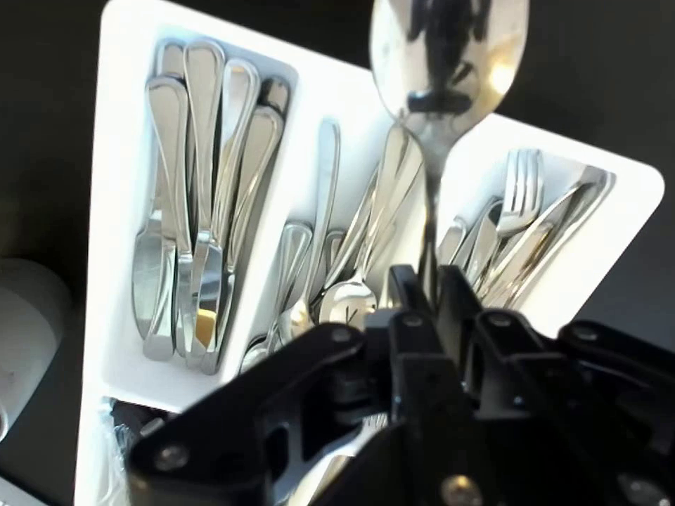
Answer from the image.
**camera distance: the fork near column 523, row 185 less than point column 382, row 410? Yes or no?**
no

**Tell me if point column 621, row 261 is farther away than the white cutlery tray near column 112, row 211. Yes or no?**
yes

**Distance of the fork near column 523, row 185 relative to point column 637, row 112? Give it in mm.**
72 millimetres

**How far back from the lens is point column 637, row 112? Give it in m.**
0.290 metres

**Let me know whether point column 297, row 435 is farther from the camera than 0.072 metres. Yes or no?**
yes

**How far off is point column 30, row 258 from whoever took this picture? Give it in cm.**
37.1 centimetres

